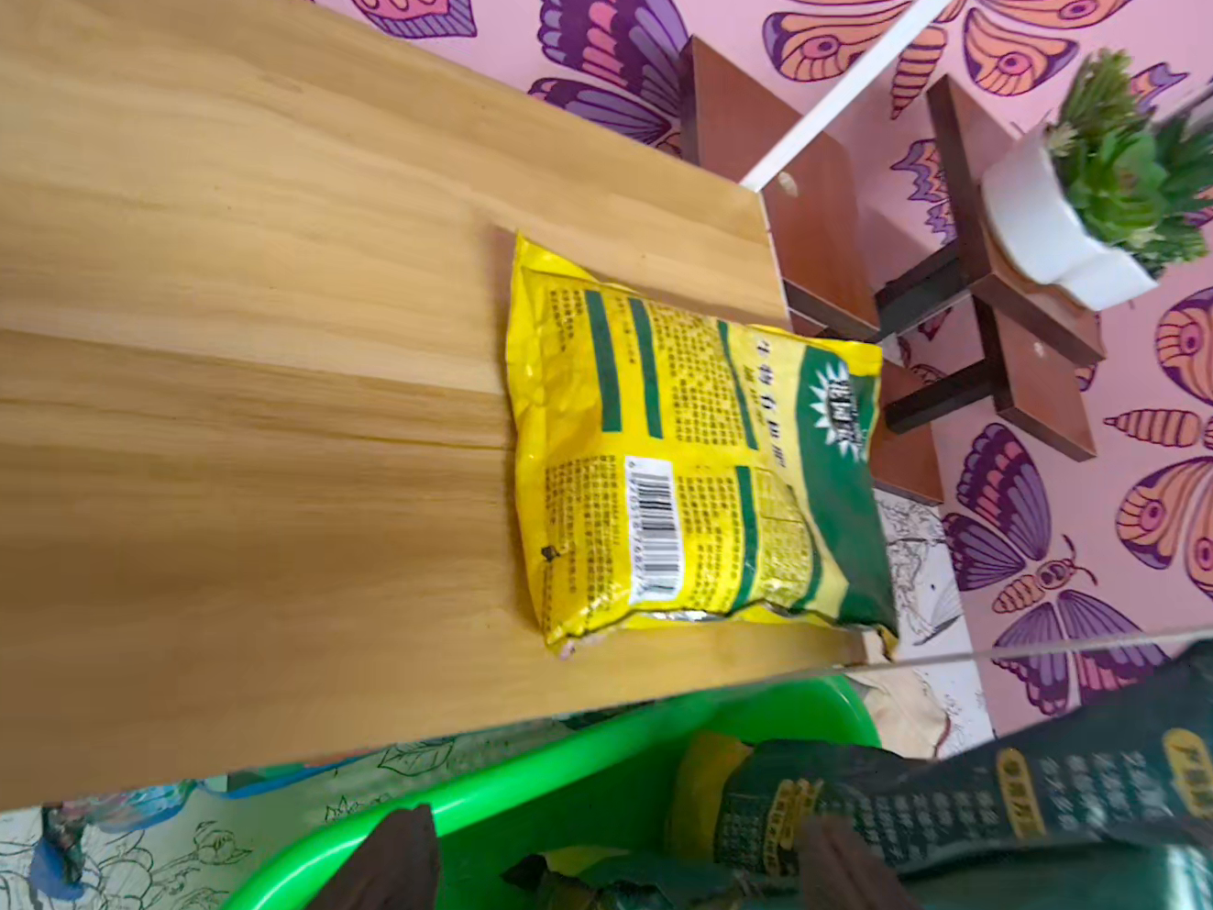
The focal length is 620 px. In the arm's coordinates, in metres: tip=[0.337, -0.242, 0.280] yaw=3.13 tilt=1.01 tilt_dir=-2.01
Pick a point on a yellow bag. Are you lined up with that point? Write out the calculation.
Yellow bag: pixel (692, 425)
Going straight down, the gripper lands at: (316, 805)
Gap right in the image ~ 0.046 m
Gap up in the image ~ 0.099 m
Image right, in the arm's axes = (cos(yaw), sin(yaw)) = (cos(3.13), sin(3.13)) = (-1.000, 0.012)
Image up, in the arm's axes = (-sin(yaw), cos(yaw)) = (-0.012, -1.000)
Move = gap right * image right + gap up * image up = 0.046 * (-1.000, 0.012) + 0.099 * (-0.012, -1.000) = (-0.047, -0.098) m
Goal = tip + move = (0.337, -0.242) + (-0.047, -0.098) = (0.290, -0.340) m
Distance to move = sqrt((-0.047)**2 + (-0.098)**2) = 0.109 m
Lined up (within 0.02 m)? 0.109 >= 0.02, so no
